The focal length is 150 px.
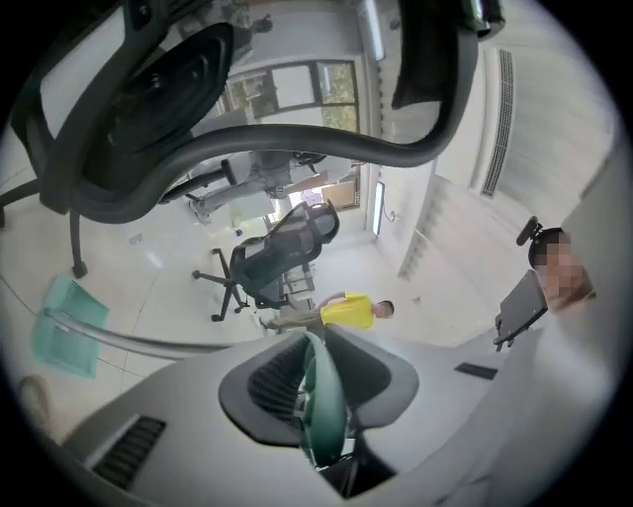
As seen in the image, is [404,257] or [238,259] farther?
[404,257]

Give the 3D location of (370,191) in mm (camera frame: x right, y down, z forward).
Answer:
(1752, -2138, 4975)

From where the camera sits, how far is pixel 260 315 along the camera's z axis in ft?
9.041

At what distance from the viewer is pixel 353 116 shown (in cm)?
367.1

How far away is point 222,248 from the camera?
2031 millimetres

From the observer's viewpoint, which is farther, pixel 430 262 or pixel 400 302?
pixel 400 302

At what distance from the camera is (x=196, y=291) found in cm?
126.4

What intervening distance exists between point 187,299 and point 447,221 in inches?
170.01

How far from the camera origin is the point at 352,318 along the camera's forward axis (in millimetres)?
2551

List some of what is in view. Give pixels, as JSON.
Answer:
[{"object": "pan", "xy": [66, 320]}, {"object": "rod", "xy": [148, 343]}]

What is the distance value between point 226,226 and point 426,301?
529.9 centimetres

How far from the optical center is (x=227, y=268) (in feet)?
5.740

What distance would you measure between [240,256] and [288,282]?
309.6cm

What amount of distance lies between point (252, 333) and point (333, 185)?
504.6 centimetres

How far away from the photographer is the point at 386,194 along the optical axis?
179.19 inches

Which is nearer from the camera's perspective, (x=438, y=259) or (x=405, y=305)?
(x=438, y=259)

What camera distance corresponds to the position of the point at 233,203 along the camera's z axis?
100.17 inches

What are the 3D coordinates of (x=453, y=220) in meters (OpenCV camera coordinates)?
(2.649, -0.625, 2.383)
